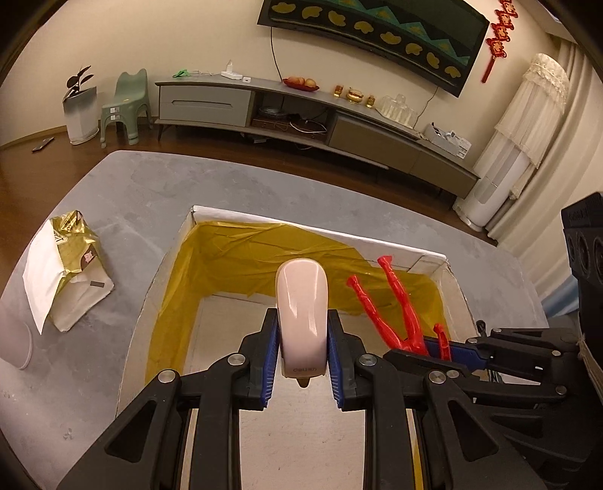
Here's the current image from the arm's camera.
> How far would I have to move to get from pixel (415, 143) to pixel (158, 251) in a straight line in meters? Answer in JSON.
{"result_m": 1.49}
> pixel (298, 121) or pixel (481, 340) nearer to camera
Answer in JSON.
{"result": "pixel (481, 340)"}
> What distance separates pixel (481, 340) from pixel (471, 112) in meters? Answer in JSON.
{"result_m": 2.04}
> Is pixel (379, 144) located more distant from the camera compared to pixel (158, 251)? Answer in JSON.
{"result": true}
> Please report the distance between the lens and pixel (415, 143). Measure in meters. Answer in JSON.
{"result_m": 1.21}
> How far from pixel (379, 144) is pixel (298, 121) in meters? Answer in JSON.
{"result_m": 0.53}
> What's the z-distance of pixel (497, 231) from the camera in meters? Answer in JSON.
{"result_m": 1.49}
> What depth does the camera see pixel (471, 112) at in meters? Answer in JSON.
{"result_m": 1.20}
